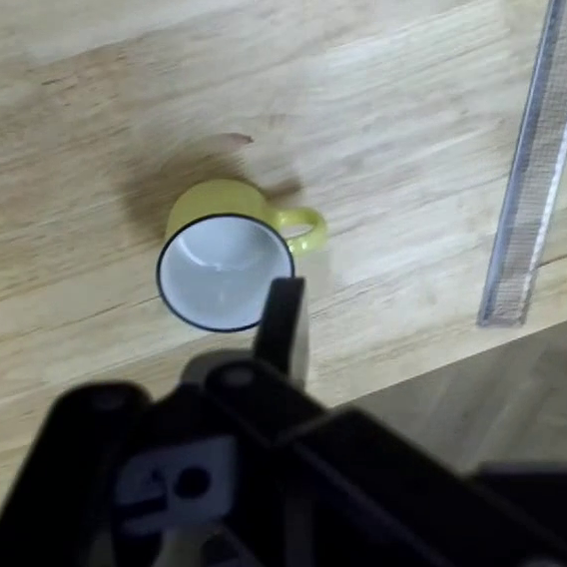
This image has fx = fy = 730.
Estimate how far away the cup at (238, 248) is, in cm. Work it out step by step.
Physical span ≈ 10.8 cm
Opposite edges: (207, 329), (260, 193)
Apparent span = sqrt((260 - 207)^2 + (329 - 193)^2) = 146 px
Depth = focal length * physical span / apparent span = 730 * 10.8 / 146 = 54.0 cm
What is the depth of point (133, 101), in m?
0.538
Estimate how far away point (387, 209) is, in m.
0.620
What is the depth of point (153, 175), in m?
0.564
